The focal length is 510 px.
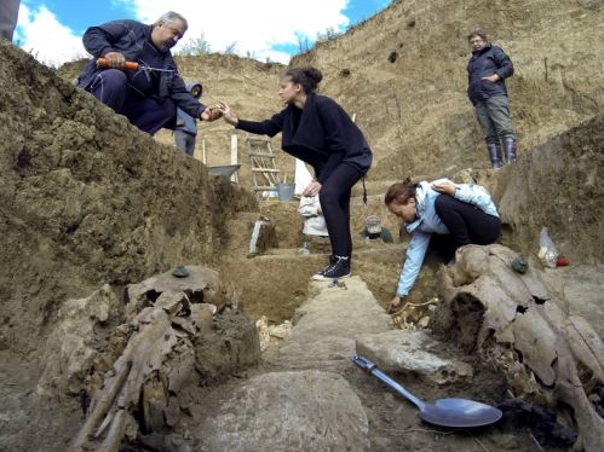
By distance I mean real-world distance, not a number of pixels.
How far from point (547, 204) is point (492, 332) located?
10.3ft

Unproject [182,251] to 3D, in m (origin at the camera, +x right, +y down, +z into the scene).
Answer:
(-0.91, 0.20, 3.92)

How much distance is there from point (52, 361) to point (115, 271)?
3.32 feet

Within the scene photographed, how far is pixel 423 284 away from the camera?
13.9ft

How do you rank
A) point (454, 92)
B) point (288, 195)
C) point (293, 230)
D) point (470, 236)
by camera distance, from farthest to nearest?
1. point (454, 92)
2. point (288, 195)
3. point (293, 230)
4. point (470, 236)

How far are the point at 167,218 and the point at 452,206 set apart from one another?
2.15m

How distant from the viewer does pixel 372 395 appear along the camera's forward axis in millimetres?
2056

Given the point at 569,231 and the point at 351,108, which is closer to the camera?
the point at 569,231

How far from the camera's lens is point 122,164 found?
3.28 m

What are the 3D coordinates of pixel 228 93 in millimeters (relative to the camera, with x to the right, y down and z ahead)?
(-2265, -4068, 15990)

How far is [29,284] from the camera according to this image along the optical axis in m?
2.33

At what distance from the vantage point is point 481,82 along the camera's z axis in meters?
6.72

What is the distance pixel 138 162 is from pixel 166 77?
1152 mm

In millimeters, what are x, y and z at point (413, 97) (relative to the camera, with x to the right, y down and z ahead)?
(2747, -3165, 12662)

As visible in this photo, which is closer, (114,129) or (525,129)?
(114,129)

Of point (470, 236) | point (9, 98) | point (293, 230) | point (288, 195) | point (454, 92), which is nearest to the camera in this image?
point (9, 98)

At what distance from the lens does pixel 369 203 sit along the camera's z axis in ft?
25.7

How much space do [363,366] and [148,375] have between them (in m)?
0.93

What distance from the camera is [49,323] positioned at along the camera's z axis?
2.36m

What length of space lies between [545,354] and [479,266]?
66 cm

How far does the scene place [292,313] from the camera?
4.39 metres

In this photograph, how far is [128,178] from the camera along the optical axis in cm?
333

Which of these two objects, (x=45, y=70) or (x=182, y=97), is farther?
(x=182, y=97)
